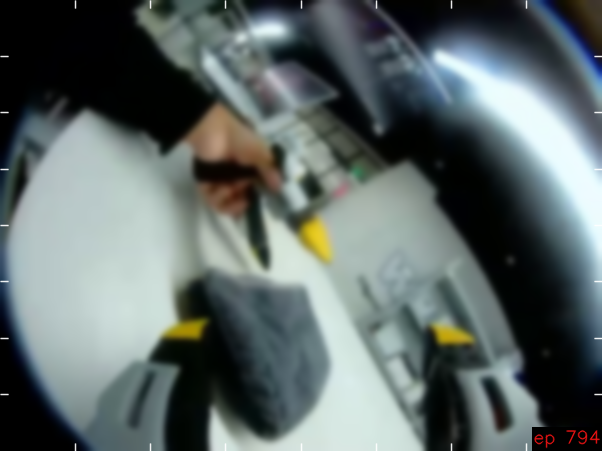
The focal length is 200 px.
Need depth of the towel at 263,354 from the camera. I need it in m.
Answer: About 0.14m.
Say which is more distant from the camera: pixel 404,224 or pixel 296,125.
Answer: Pixel 296,125.
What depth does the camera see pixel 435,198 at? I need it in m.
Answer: About 2.53m.
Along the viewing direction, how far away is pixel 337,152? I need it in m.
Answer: About 3.97m.
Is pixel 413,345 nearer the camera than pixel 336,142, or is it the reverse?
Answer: Pixel 413,345.
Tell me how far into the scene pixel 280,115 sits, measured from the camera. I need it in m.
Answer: About 0.48m.
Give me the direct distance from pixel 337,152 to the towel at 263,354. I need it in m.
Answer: About 4.24m.
